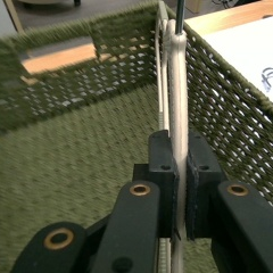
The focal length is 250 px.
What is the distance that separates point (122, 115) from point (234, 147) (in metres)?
0.151

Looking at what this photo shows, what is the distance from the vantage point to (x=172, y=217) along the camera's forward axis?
0.080 m

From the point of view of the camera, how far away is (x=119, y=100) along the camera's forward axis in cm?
35.0

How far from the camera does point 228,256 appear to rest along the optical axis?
6.6 centimetres

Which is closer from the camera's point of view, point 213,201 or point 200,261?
point 213,201

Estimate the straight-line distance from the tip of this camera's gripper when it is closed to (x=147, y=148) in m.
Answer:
0.192

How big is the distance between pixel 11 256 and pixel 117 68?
0.243 m

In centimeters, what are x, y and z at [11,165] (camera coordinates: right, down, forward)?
(-14.3, 3.3, 29.0)

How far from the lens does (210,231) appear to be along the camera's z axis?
0.256 ft

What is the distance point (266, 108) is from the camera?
0.194 metres

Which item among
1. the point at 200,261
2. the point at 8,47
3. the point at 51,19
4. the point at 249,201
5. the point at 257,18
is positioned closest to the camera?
the point at 249,201

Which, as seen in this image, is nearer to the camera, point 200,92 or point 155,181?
point 155,181

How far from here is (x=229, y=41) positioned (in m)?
0.458

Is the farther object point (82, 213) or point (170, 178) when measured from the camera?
point (82, 213)

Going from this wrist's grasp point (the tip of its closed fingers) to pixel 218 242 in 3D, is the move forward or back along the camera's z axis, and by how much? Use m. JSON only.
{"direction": "back", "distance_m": 0.041}

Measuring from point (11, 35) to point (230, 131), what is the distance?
24.0 cm

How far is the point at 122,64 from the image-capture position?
0.331 metres

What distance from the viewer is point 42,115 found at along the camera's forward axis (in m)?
0.330

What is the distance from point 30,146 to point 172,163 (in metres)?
0.261

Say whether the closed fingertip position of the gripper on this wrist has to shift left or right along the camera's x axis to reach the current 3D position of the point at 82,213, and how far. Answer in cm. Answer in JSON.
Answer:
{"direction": "left", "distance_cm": 7.1}

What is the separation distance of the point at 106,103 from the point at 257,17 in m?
0.447

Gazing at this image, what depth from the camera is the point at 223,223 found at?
6.8 centimetres

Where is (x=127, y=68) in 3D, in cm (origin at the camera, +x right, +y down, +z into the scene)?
(-1.1, -9.3, 34.1)

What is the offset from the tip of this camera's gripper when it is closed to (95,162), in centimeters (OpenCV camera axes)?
(-6.2, 2.3, 18.0)

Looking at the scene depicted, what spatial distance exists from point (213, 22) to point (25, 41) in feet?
1.403

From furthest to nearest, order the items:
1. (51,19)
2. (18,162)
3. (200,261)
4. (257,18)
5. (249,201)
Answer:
(51,19), (257,18), (18,162), (200,261), (249,201)

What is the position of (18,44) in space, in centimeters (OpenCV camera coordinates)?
(-11.9, -9.3, 25.5)
